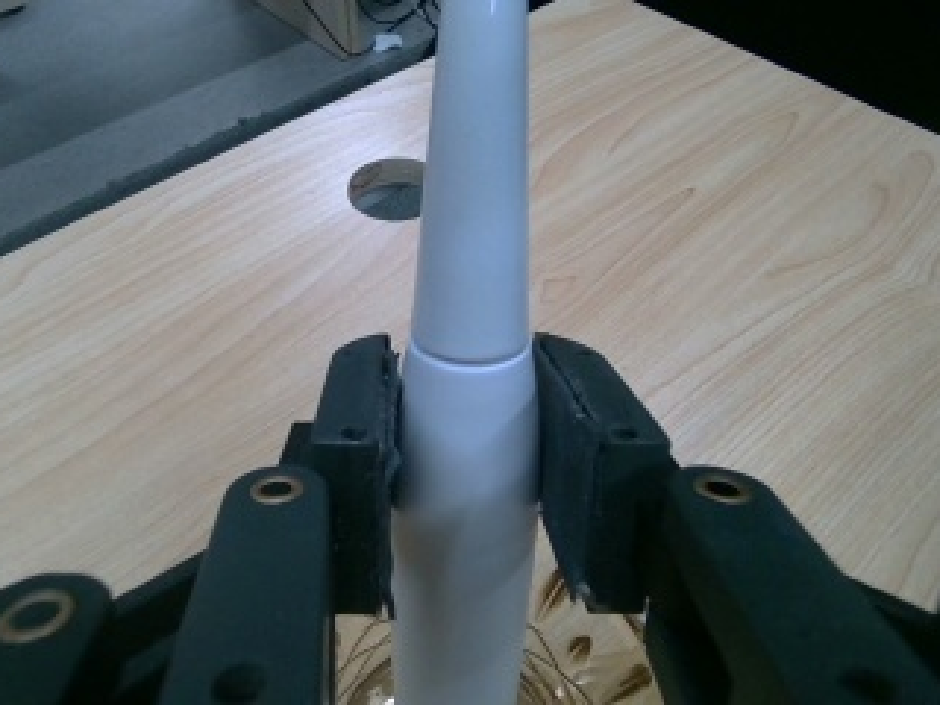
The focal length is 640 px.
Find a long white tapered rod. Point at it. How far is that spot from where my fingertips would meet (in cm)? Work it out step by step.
Where the fingertips would meet: pixel (451, 395), depth ≈ 11.4 cm
Long white tapered rod: pixel (462, 518), depth ≈ 9.3 cm
Ahead = object depth − fingertip depth = 9.3 − 11.4 = -2.1 cm
Right of the fingertips ≈ 0.0 cm
Down from the fingertips ≈ 1.7 cm
Total distance = √(ahead² + right² + down²) = √((-2.1)² + 0.0² + 1.7²) = 2.7 cm
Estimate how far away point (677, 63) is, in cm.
38.6
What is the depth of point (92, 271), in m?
0.296
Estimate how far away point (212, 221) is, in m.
0.314
